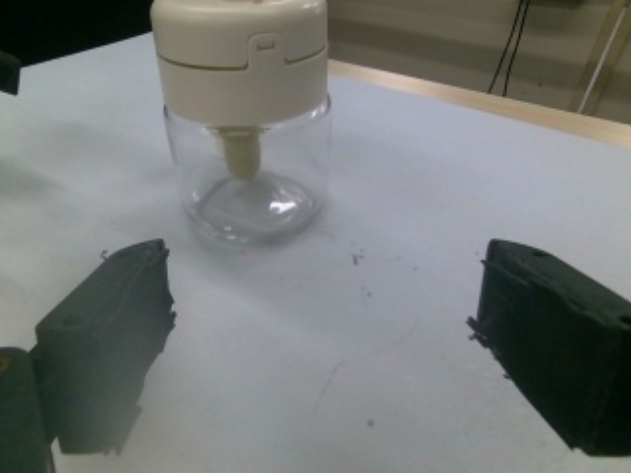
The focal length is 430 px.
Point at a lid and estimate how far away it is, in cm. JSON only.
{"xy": [241, 48], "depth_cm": 16.6}
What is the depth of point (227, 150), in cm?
19.6
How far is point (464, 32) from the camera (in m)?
1.313
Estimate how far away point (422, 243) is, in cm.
23.0
